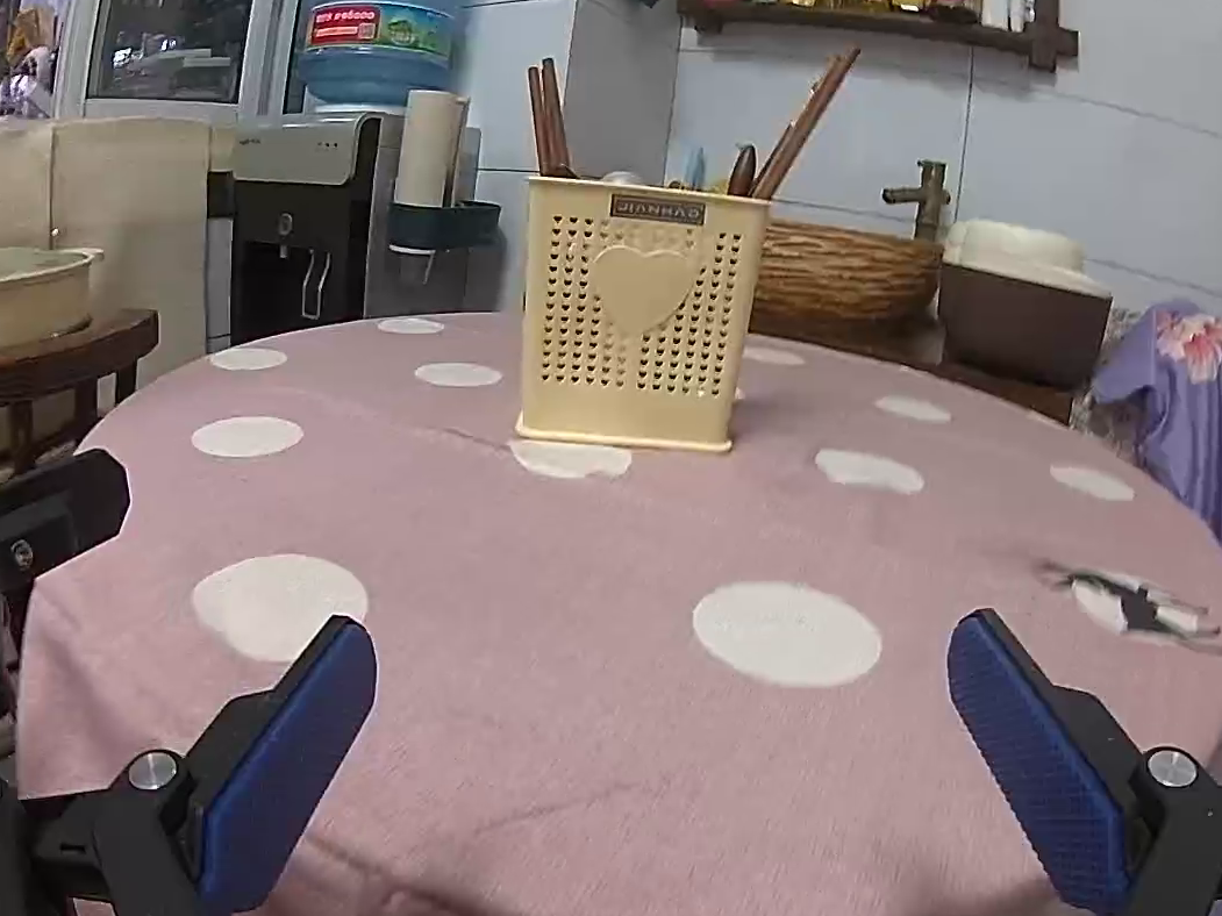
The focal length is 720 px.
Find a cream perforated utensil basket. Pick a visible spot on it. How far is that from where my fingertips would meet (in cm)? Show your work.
Where the fingertips would meet: at (667, 611), depth ≈ 12.9 cm
Cream perforated utensil basket: at (636, 280), depth ≈ 40.2 cm
Forward = object depth - fingertip depth = 40.2 - 12.9 = 27.3 cm
Right of the fingertips ≈ -1.5 cm
Down from the fingertips ≈ -11.2 cm
Distance = √(forward² + right² + down²) = √(27.3² + (-1.5)² + (-11.2)²) = 29.5 cm
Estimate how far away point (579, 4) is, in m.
1.00
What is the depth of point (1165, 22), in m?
0.94
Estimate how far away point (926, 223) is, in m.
1.16
